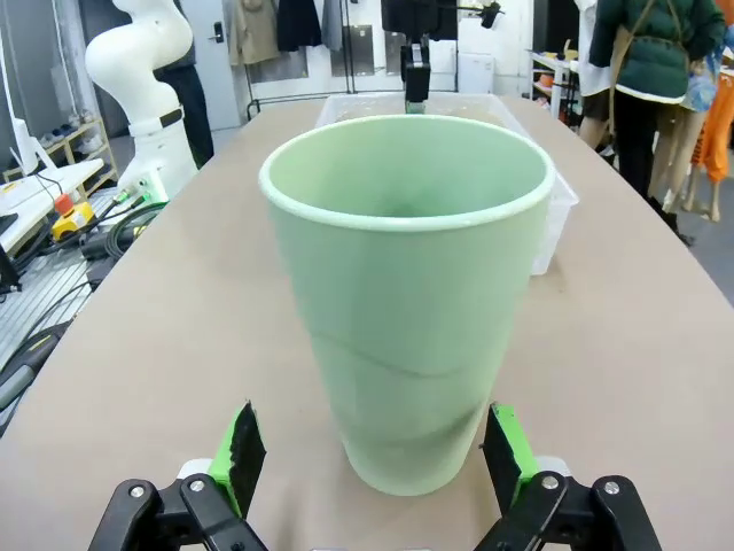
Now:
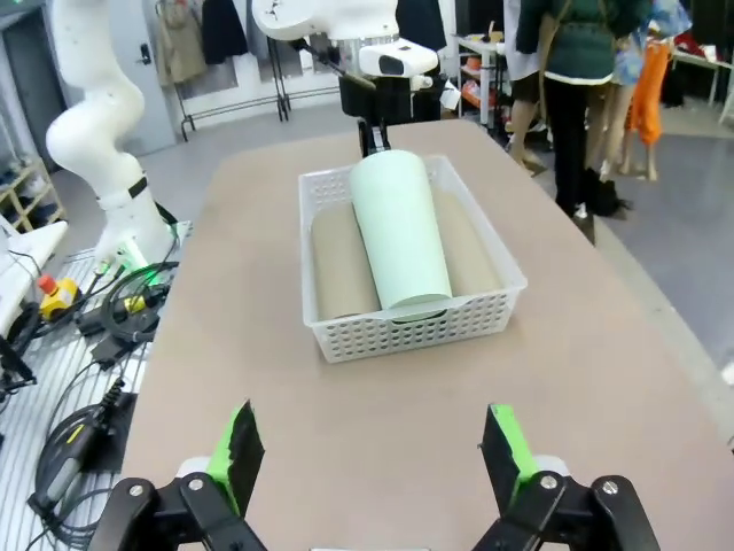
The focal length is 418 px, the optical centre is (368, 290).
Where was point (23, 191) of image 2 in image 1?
[79, 146]
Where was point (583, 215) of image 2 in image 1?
hidden
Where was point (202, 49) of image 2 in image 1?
[275, 34]
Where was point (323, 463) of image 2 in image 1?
[265, 389]
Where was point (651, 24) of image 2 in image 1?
[726, 51]
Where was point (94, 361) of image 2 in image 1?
[87, 281]
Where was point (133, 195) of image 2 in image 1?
[164, 125]
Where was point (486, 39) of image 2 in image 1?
[561, 57]
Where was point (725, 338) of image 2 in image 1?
out of view
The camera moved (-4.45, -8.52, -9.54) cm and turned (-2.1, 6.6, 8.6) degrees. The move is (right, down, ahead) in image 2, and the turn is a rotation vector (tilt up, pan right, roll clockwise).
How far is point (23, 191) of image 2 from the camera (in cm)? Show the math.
Same point in image 1: (79, 146)
Lens distortion: too large to triangulate
Depth ≈ 232.3 cm
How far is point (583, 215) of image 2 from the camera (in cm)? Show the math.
Same point in image 1: hidden, so can't triangulate
Depth ≈ 200.1 cm
